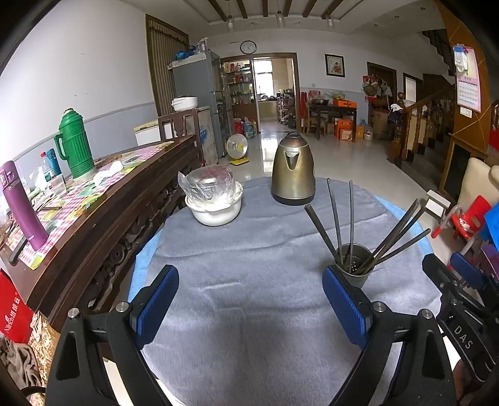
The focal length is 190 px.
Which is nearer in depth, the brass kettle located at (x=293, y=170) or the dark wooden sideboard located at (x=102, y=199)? the dark wooden sideboard
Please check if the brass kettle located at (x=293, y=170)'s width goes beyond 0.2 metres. no
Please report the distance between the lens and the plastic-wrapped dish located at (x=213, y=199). 51.7 centimetres
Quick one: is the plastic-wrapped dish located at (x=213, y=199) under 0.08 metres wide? no
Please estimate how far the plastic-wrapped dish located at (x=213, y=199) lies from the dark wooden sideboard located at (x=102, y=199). 30.6 centimetres
